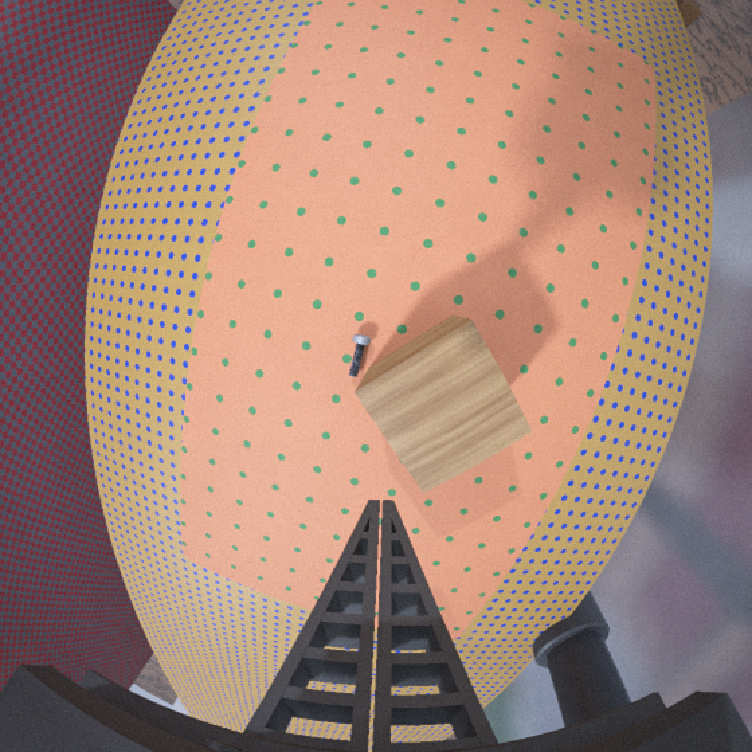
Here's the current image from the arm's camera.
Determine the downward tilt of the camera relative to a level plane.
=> Approximately 77°.
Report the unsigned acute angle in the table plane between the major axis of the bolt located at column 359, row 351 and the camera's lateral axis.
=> Approximately 76°.
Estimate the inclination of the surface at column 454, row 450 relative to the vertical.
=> Approximately 90°.
